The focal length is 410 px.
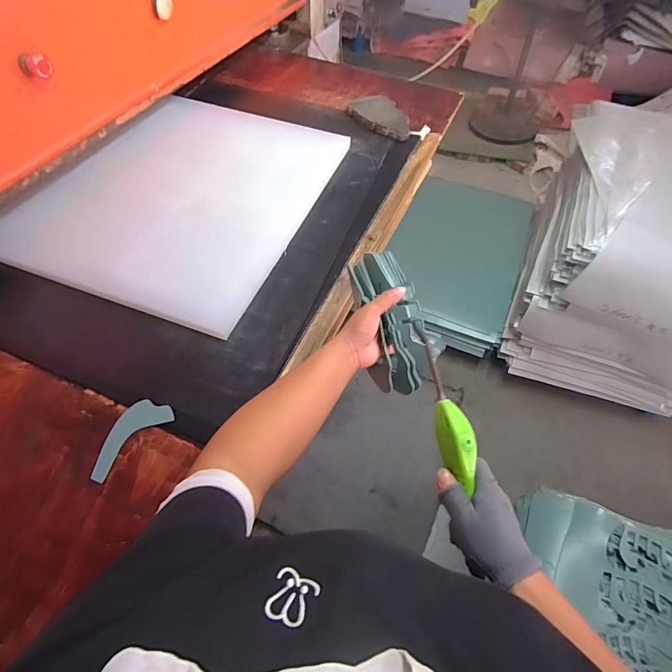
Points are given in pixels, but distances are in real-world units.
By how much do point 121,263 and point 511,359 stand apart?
1331 millimetres

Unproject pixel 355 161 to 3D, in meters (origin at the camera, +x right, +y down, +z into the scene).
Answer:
(0.046, -0.404, 0.954)

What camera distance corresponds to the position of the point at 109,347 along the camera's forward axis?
2.133 ft

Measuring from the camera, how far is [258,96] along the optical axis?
114.3 centimetres

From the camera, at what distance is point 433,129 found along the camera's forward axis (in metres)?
1.06

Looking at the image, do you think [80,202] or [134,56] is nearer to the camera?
[80,202]

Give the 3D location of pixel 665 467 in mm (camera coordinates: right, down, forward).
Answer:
(1141, 454, 1427)

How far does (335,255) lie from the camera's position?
766mm

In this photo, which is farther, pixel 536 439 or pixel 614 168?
pixel 536 439

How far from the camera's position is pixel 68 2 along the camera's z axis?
28.12 inches

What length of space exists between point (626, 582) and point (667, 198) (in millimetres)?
1094

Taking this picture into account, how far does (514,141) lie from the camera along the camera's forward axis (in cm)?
242.2

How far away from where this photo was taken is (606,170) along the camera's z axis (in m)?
1.30

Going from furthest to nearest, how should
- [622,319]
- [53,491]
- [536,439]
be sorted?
[536,439], [622,319], [53,491]

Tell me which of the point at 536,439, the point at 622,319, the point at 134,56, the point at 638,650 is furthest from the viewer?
the point at 536,439

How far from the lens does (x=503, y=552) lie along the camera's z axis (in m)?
0.37

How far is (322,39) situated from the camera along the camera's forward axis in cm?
232.3

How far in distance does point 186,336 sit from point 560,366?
130.6cm

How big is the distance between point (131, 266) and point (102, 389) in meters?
0.22

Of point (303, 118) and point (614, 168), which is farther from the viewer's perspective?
point (614, 168)

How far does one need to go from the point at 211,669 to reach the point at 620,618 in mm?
1189

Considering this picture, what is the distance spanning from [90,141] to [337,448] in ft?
3.77

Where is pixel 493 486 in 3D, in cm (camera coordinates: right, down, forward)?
(15.3, 14.6, 40.0)
